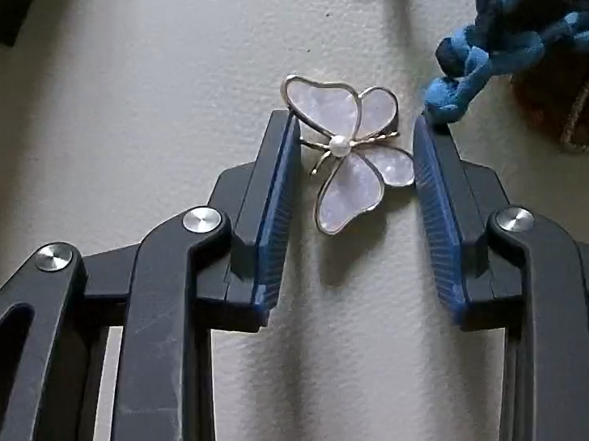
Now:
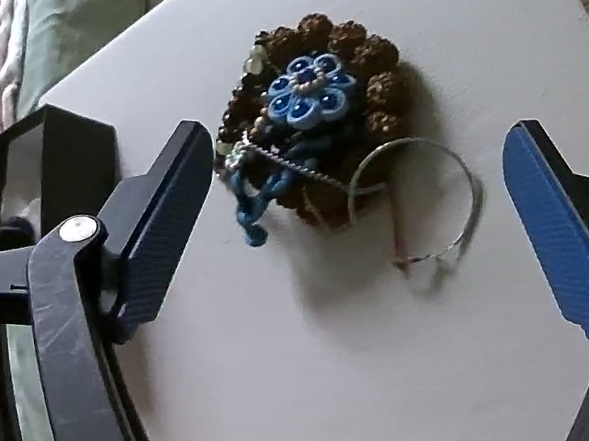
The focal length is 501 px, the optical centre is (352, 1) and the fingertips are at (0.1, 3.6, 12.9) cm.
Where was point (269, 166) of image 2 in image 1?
[575, 3]
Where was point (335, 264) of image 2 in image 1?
[542, 201]
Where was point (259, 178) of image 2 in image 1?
[542, 8]
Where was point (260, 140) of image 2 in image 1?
out of view
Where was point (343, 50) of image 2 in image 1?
out of view
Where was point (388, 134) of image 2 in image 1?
out of view
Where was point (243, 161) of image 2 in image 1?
out of view
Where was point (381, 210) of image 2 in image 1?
out of view
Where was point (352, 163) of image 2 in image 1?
out of view
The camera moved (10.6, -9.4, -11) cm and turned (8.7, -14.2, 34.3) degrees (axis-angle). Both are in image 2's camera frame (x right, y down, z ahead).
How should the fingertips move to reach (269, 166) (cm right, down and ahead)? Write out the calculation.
In image 1: (575, 3)
Lens distortion: significant, but it mostly cancels in the depth
With the camera's turn undone = (575, 3) rotated by (-8.7, 14.2, -34.3) degrees = (713, -104)
Shift in x = 713 − 269 = 444 px
Pixels from centre = 713 − 352 = 361 px
Depth = (focal length × move right − pixels from centre × move ahead) ÷ shift = (501 × 10.6 − 361 × (-11)) ÷ 444 = (5310.6 − (-3971)) ÷ 444 = 9281.6 ÷ 444 = 20.9 cm
Right of the camera ≈ -3.7 cm
Down from the camera ≈ 7.3 cm
Offset = (right, down, depth) − fingertips = (-3.7, 7.3, 20.9) − (0.1, 3.6, 12.9) = (-3.8, 3.7, 8.0) cm
Would the fingertips close on that exact spot? no
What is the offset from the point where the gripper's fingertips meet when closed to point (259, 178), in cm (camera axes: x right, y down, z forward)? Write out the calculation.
In image 1: (542, 8)
Lens distortion: small
With the camera's turn undone = (542, 8) rotated by (-8.7, 14.2, -34.3) degrees = (682, -76)
Shift in x = 682 − 259 = 423 px
Pixels from centre = 682 − 352 = 330 px
Depth = (focal length × move right − pixels from centre × move ahead) ÷ shift = (501 × 10.6 − 330 × (-11)) ÷ 423 = (5310.6 − (-3630)) ÷ 423 = 8940.6 ÷ 423 = 21.1 cm
Right of the camera ≈ -4.2 cm
Down from the camera ≈ 7.9 cm
Offset = (right, down, depth) − fingertips = (-4.2, 7.9, 21.1) − (0.1, 3.6, 12.9) = (-4.3, 4.3, 8.2) cm
Would the fingertips close on that exact spot? no
